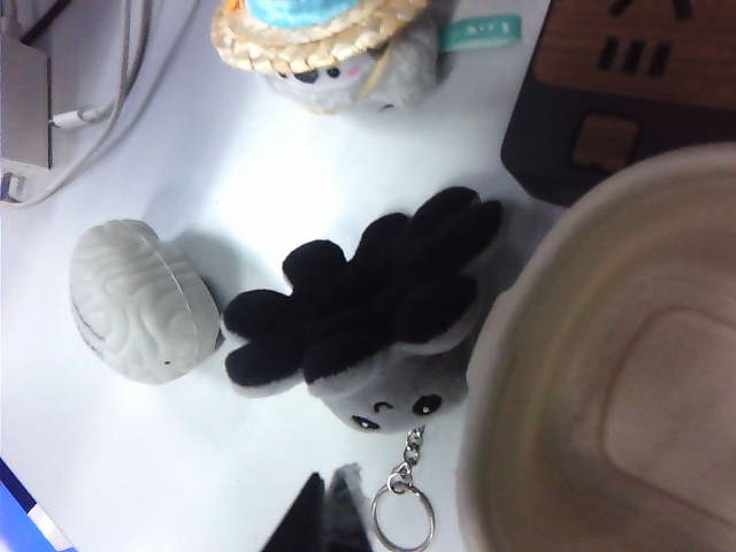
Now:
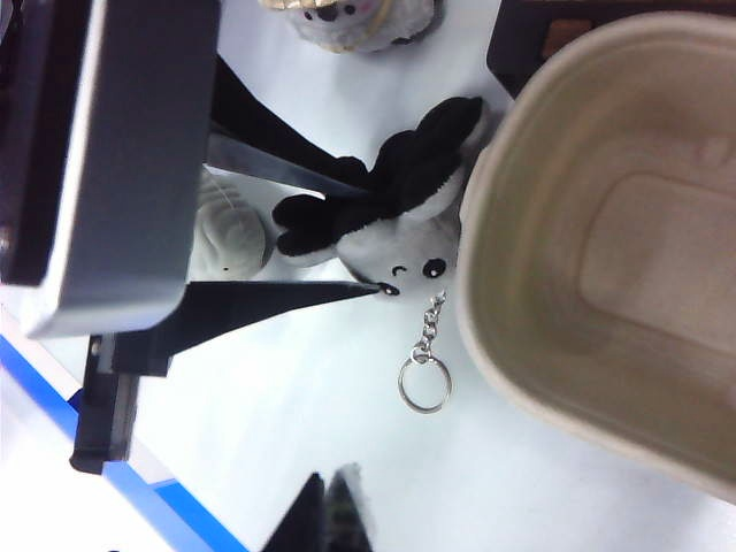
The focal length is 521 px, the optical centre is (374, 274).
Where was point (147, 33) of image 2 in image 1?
moved
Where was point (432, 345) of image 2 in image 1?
[414, 472]
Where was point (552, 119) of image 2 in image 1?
[589, 252]
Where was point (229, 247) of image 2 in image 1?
[172, 338]
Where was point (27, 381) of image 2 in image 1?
out of view
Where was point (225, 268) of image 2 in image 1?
[167, 361]
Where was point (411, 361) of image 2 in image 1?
[387, 490]
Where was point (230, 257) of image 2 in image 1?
[173, 348]
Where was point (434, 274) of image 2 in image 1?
[426, 411]
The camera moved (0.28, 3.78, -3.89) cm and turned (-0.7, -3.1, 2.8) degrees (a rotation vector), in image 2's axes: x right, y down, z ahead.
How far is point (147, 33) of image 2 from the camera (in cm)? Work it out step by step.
Match in image 1: it moved, so can't triangulate
Estimated depth ≈ 8.2 cm
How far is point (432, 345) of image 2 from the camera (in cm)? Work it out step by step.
Match in image 1: (414, 472)
Lens distortion: small
Corrected for the turn = (414, 472) rotated by (0.7, 3.1, -2.8) degrees = (452, 463)
Disparity in y = 463 - 345 = 118 px
Pixels from centre = 463 - 274 = 189 px
Depth = (focal length * move down - pixels from centre * move ahead) / disparity = (521 * 3.78 - 189 * (-3.89)) / 118 = (1969.38 - (-735.21)) / 118 = 2704.59 / 118 = 22.9 cm
